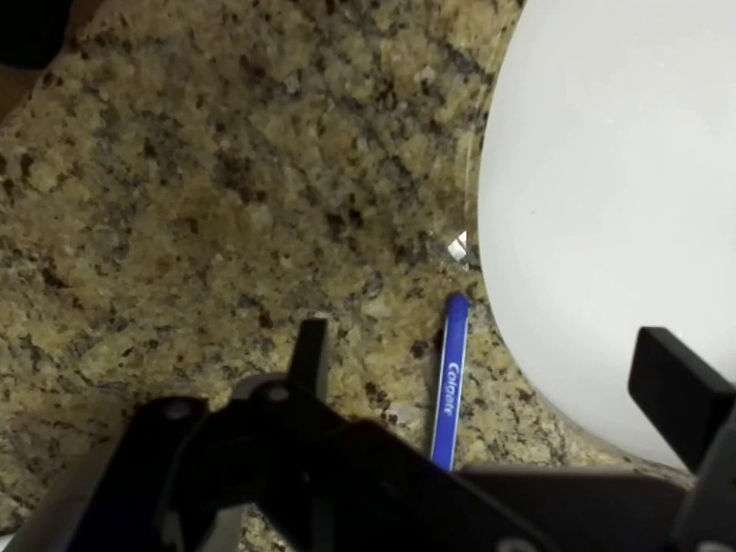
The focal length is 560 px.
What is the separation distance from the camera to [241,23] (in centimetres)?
22.6

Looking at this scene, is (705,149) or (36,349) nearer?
(705,149)

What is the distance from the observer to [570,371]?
0.26 metres

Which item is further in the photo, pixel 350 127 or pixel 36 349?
pixel 36 349

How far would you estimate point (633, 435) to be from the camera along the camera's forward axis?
0.27 m

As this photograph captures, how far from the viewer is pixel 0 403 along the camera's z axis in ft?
0.94

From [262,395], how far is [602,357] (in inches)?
7.73

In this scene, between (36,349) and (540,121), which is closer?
(540,121)

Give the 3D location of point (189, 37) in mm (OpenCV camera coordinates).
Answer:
(-72, -96, 230)

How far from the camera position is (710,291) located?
0.815 ft

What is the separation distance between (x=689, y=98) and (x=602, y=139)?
0.121 feet

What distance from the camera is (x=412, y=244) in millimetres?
248

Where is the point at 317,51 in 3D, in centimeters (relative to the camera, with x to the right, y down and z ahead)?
(-2.0, -9.0, 22.7)

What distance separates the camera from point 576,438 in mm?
272

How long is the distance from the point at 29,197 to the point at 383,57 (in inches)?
6.62

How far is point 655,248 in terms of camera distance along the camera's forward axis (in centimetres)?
24.4

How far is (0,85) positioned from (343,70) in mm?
1162

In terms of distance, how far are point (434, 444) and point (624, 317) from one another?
10.6cm

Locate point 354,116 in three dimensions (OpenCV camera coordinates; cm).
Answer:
(-0.6, -6.6, 23.4)

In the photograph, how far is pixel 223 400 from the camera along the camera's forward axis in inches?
10.92

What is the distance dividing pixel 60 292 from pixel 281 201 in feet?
0.38
